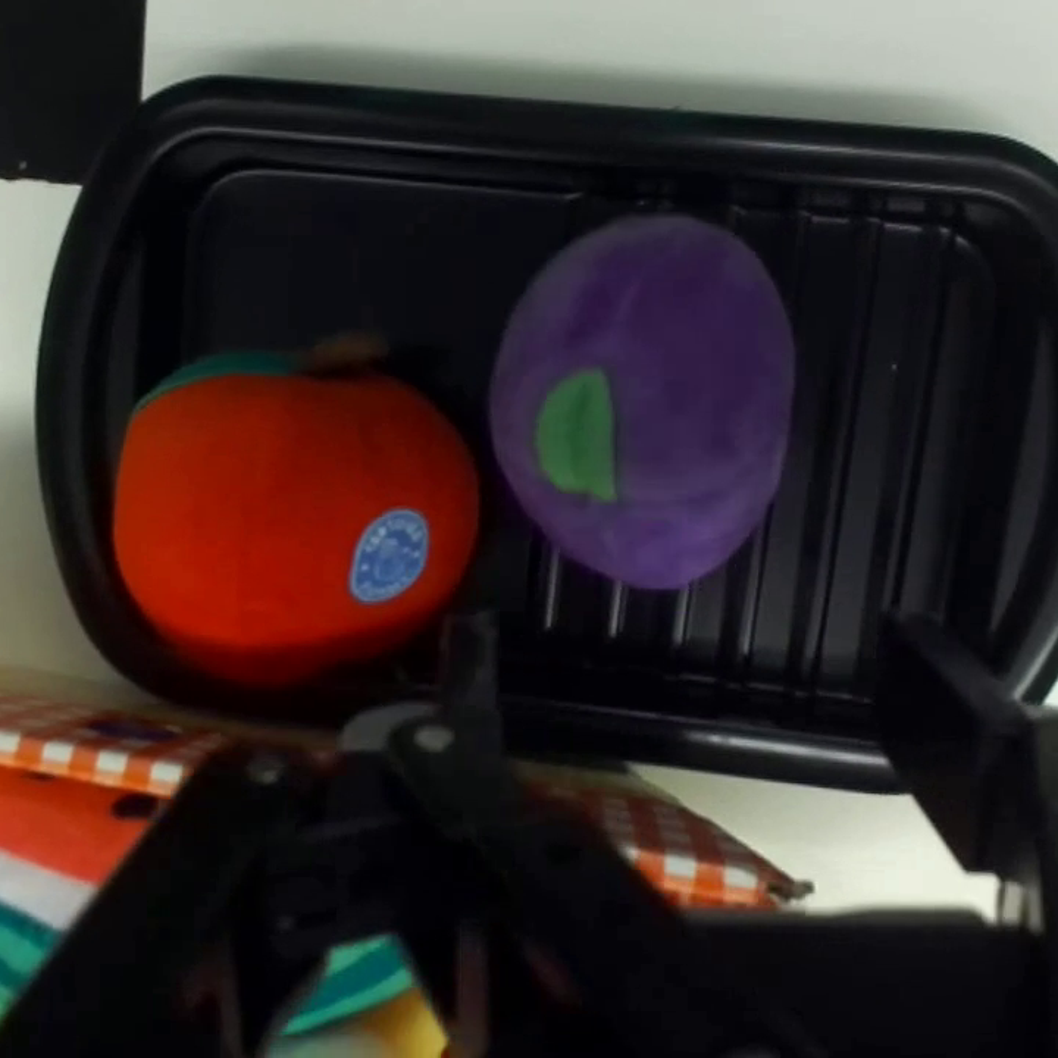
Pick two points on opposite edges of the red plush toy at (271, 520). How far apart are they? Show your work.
True size: about 8.4 cm
Endpoints: (113, 546), (478, 487)
Apparent size = sqrt((478 - 113)^2 + (546 - 487)^2) = 370 px
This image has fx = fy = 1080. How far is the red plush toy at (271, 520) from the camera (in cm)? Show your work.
Distance from the camera = focal length * true size / apparent size = 1080 * 8.4 / 370 = 24.5 cm
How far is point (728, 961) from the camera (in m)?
0.09
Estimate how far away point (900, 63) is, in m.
0.27
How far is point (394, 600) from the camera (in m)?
0.24
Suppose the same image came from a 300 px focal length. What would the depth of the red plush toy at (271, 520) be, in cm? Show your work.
Distance from the camera = focal length * true size / apparent size = 300 * 8.4 / 370 = 6.8 cm
